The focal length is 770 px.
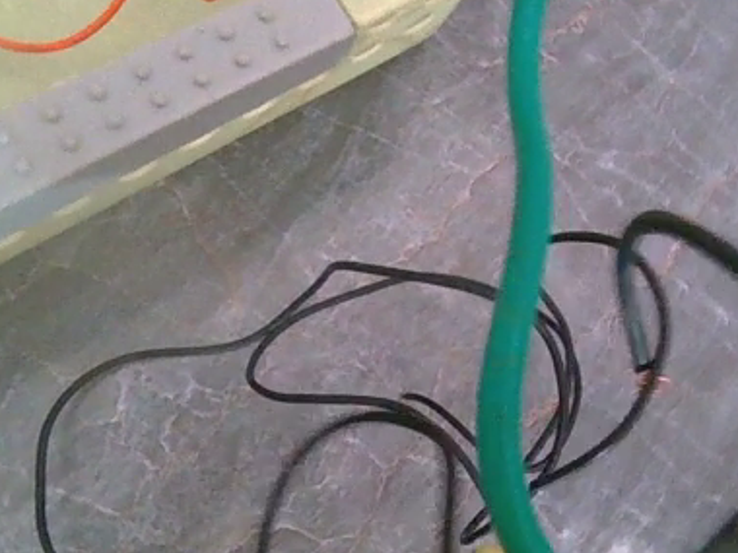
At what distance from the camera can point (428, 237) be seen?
198mm

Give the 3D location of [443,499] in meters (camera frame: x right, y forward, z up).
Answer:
(0.019, 0.188, -0.056)

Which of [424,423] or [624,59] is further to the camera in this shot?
[624,59]

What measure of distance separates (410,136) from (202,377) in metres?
0.08

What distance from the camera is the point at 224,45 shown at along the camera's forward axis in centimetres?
10.8

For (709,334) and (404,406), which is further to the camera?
(709,334)

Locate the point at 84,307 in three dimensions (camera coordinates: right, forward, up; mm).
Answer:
(-64, 178, -7)

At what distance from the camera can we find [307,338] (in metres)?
0.19

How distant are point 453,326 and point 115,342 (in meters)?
0.08

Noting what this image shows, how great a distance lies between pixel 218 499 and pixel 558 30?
0.510 ft

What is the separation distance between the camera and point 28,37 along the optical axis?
18.2cm

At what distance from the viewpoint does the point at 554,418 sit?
197 millimetres

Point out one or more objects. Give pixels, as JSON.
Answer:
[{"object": "thin black wire", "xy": [39, 489]}]

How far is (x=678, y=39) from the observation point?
0.22 metres

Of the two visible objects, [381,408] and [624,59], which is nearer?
[381,408]

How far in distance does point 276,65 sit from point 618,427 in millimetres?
140

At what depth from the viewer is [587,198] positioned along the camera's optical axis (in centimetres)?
21.0

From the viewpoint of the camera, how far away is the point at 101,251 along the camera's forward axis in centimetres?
18.1
